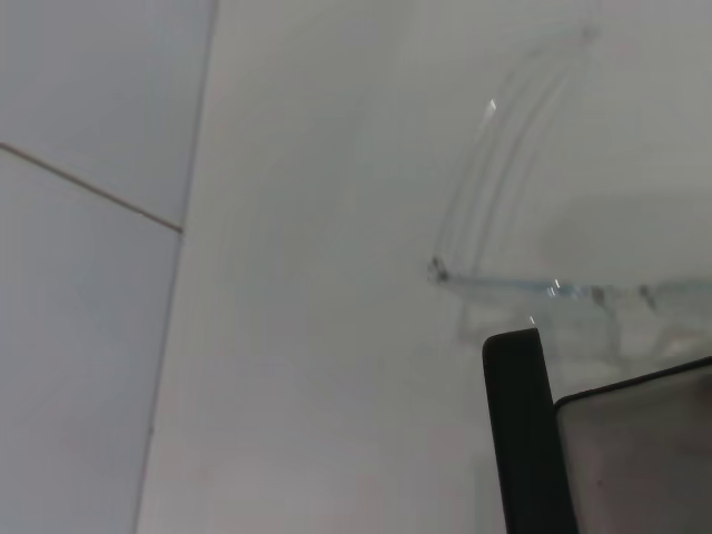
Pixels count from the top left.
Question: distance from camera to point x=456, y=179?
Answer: 0.324 meters from the camera.

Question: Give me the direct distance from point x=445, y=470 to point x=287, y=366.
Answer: Around 0.110 meters.

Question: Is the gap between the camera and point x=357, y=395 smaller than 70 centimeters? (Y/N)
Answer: Y

